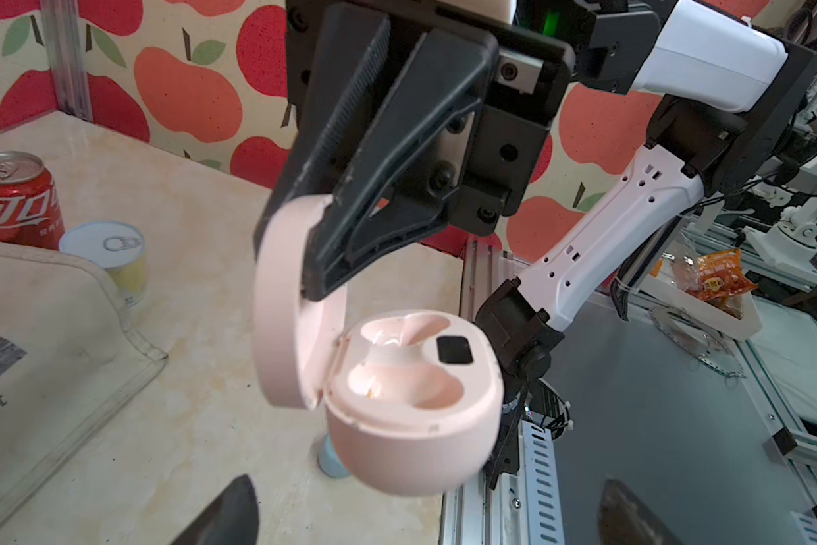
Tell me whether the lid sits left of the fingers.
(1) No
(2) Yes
(2) Yes
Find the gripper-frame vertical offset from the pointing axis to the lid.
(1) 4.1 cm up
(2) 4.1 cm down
(1) 4.1 cm up
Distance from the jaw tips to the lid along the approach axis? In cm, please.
0.8 cm.
